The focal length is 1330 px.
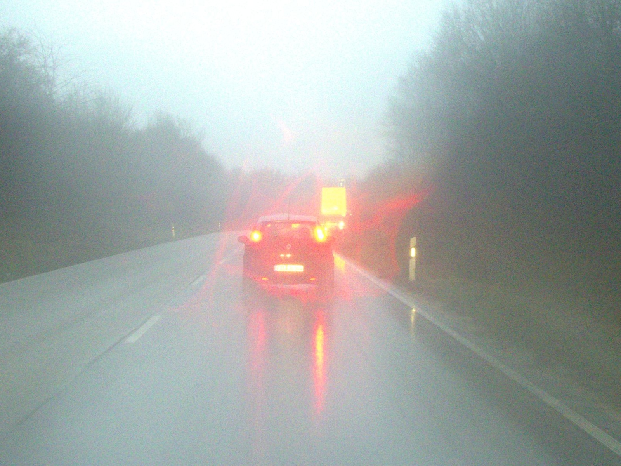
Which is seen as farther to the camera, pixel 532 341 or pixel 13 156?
pixel 13 156

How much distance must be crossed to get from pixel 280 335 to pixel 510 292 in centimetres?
438

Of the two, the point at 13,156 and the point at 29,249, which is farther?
the point at 13,156

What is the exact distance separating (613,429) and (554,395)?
5.68ft

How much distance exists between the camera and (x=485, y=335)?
54.6 feet

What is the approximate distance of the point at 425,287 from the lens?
2902cm

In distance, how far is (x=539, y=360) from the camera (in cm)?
1472

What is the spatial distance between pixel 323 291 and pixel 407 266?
6.36 meters

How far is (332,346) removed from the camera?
23.1 meters

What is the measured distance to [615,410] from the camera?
1053cm

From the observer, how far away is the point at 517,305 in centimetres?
2053

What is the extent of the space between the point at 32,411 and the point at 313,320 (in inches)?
518

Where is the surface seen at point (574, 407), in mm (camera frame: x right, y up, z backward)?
(2080, -1366, -10524)

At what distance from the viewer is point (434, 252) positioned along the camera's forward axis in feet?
95.4

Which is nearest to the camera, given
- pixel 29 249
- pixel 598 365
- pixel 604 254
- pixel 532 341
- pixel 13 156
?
pixel 598 365

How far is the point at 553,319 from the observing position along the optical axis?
1945 centimetres

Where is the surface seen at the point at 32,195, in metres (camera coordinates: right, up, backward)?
(-10.71, 1.43, -51.03)

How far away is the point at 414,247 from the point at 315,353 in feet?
22.1

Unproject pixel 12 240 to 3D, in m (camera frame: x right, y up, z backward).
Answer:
(-6.43, -0.15, -28.59)

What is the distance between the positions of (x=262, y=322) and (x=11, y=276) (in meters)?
7.98

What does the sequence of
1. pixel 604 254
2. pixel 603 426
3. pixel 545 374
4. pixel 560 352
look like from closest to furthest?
1. pixel 603 426
2. pixel 545 374
3. pixel 560 352
4. pixel 604 254

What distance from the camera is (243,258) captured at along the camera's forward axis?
22916 mm
